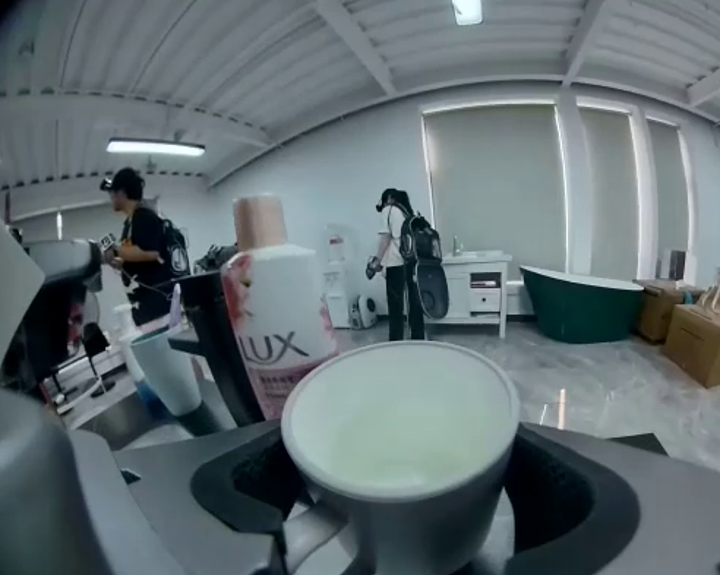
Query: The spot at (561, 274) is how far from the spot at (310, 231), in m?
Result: 3.47 m
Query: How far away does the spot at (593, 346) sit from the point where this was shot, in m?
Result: 1.40 m
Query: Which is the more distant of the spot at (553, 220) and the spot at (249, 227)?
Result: The spot at (553, 220)
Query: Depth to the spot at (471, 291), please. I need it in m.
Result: 2.07 m
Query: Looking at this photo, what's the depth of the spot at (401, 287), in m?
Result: 2.05 m
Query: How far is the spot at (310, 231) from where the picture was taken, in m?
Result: 3.51 m
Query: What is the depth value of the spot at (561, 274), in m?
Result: 1.86 m
